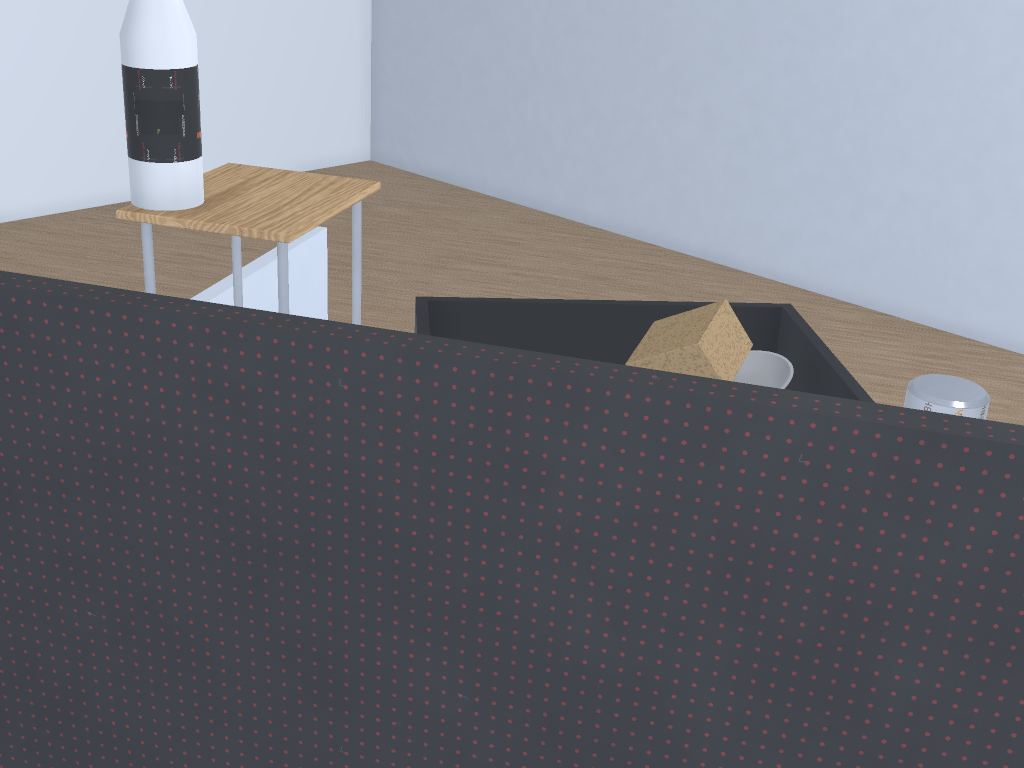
the box @ (x=695, y=343) distance from viewpoint ... 113 cm
the point at (x=594, y=295) depth ... 384 cm
the point at (x=881, y=147) or the point at (x=179, y=154) in front ... The point at (x=179, y=154)
spatial distance the box @ (x=695, y=343) to the point at (x=185, y=39) ... 50 cm
depth separation the point at (x=159, y=121) to the point at (x=817, y=363) ... 21 cm
viewer distance to the point at (x=185, y=39) ... 101 cm
the point at (x=527, y=337) depth from viewpoint ... 133 cm
the point at (x=817, y=363) ↔ the point at (x=594, y=295) distance ... 262 cm
